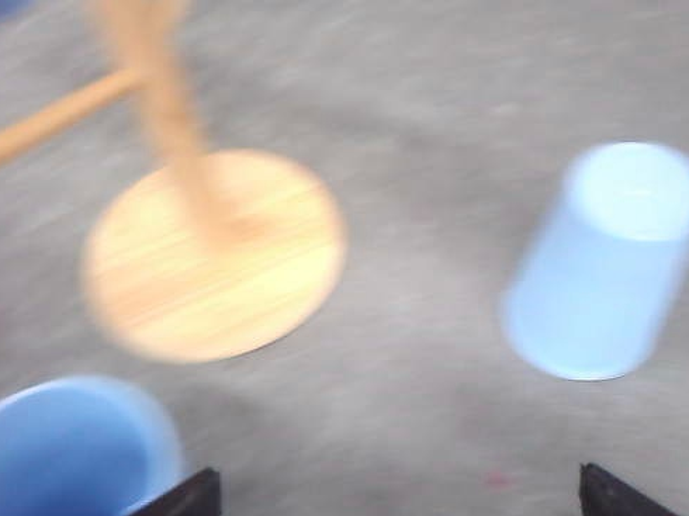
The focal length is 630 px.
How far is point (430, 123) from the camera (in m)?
0.450
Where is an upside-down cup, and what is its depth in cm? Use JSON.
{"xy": [612, 260], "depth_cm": 27.6}
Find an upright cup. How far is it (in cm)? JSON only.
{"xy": [42, 473], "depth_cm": 26.3}
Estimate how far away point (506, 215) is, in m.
0.408
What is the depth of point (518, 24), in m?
0.502
